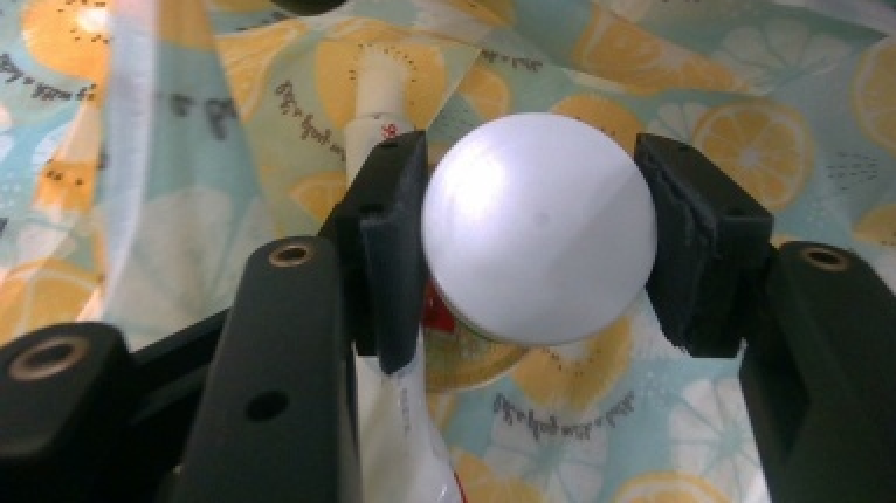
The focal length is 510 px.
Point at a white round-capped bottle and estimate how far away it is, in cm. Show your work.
Pixel: (539, 228)
Edges: (422, 229), (656, 229)
Size in the image = 656 - 422 = 234 px
Physical size ≈ 3.8 cm
Depth = focal length · physical size / size in the image = 510 · 3.8 / 234 = 8.3 cm
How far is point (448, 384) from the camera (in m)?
0.146
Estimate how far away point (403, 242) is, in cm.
7.8
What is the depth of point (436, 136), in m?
0.193
